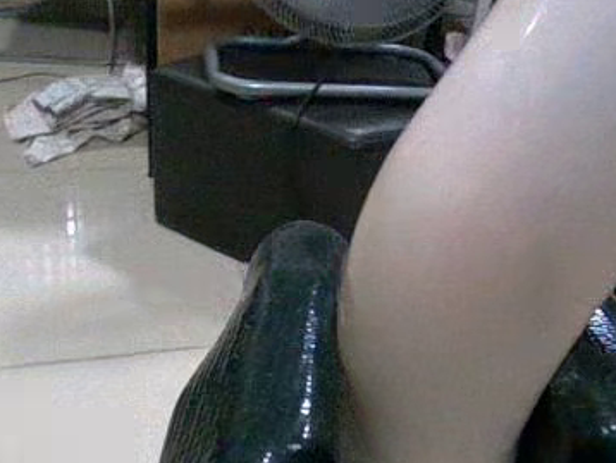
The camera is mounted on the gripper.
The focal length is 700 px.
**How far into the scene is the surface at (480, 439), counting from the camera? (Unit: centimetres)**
6.5 cm

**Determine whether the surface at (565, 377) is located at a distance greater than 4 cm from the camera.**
yes

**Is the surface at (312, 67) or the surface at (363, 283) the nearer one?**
the surface at (363, 283)

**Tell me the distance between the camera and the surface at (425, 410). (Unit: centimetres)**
6.4 cm

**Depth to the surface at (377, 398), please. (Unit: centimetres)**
6.5 cm

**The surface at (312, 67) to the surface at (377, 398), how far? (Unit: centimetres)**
105.5 cm

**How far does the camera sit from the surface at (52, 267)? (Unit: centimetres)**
112.0 cm

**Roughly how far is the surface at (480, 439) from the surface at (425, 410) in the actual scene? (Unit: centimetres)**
0.6 cm

